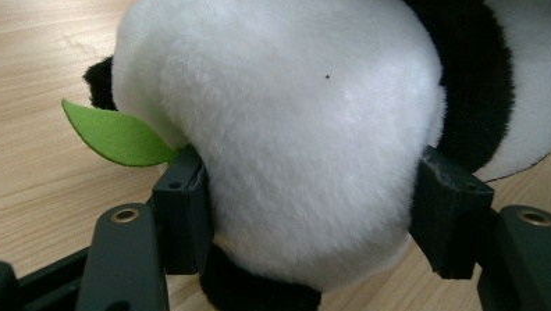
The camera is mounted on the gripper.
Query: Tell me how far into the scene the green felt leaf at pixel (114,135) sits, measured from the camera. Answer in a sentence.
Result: The green felt leaf at pixel (114,135) sits 11.8 cm from the camera.
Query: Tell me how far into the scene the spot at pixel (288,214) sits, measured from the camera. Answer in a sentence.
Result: The spot at pixel (288,214) sits 8.7 cm from the camera.
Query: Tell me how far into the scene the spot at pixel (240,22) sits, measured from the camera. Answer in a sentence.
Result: The spot at pixel (240,22) sits 9.4 cm from the camera.
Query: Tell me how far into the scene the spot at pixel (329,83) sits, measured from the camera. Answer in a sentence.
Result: The spot at pixel (329,83) sits 8.7 cm from the camera.
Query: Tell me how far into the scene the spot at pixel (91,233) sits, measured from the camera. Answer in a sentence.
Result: The spot at pixel (91,233) sits 13.6 cm from the camera.
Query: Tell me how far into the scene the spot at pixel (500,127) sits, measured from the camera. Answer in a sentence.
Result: The spot at pixel (500,127) sits 10.7 cm from the camera.
